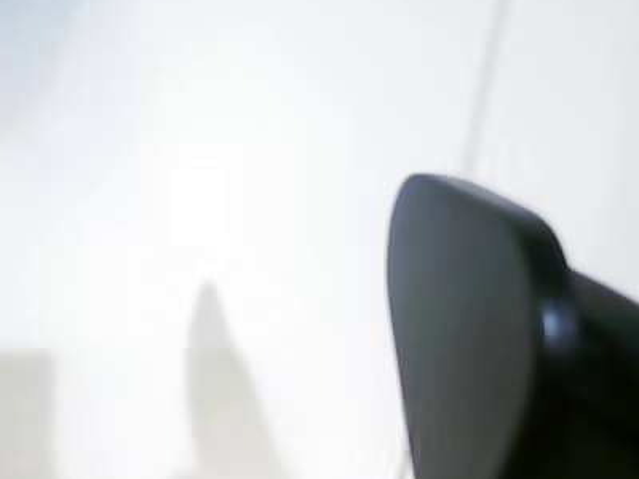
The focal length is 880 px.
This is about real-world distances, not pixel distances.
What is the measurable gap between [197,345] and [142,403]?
0.02 metres

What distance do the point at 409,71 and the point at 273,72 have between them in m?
0.04

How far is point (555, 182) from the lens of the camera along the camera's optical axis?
0.25 m

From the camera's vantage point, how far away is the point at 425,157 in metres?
0.24

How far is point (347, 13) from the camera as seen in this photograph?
0.764 ft

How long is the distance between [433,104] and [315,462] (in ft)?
0.32

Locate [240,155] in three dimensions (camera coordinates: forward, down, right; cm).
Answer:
(22.2, -2.1, -2.1)

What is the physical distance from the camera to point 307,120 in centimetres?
22.8

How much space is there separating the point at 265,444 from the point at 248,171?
69mm

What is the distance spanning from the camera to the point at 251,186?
22.3 centimetres

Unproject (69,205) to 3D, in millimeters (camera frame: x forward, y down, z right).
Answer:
(209, -9, -61)

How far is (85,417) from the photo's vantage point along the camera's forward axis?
207mm

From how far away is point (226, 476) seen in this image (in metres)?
0.22

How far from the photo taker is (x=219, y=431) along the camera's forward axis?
217mm

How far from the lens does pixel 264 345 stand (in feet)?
0.72

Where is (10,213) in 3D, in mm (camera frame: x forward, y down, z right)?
(205, -7, -75)
